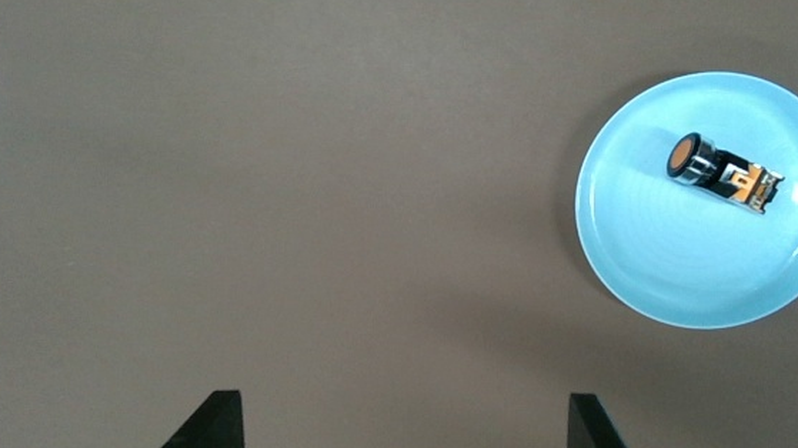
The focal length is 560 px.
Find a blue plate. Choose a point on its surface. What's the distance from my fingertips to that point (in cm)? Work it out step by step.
Where the fingertips would meet: at (405, 423), depth ≈ 16.4 cm
Blue plate: at (684, 254), depth ≈ 41.6 cm
Ahead = object depth - fingertip depth = 41.6 - 16.4 = 25.2 cm
Right of the fingertips ≈ 19.5 cm
Down from the fingertips ≈ -3.2 cm
Distance = √(ahead² + right² + down²) = √(25.2² + 19.5² + (-3.2)²) = 32.0 cm
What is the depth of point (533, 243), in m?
0.437
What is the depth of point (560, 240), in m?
0.434
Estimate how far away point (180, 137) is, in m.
0.472
